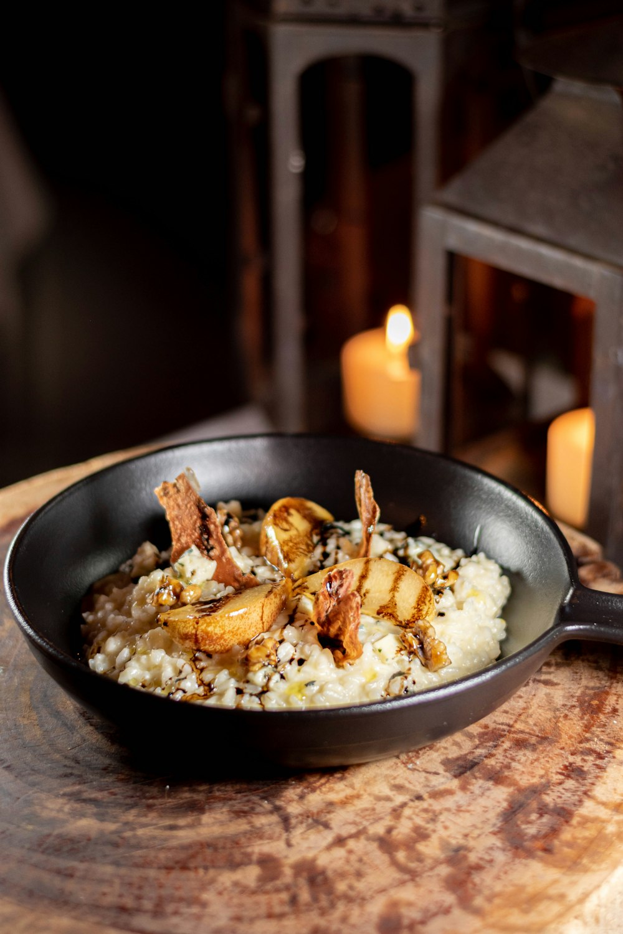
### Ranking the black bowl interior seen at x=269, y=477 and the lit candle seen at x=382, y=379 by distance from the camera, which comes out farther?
the lit candle

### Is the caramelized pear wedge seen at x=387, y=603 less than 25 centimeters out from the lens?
no

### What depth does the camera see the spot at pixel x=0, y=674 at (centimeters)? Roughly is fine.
58 centimeters

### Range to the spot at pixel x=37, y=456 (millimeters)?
972 millimeters

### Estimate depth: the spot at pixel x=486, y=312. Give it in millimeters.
979 millimeters

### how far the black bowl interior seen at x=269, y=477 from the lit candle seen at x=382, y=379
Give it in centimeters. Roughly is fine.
32 centimeters

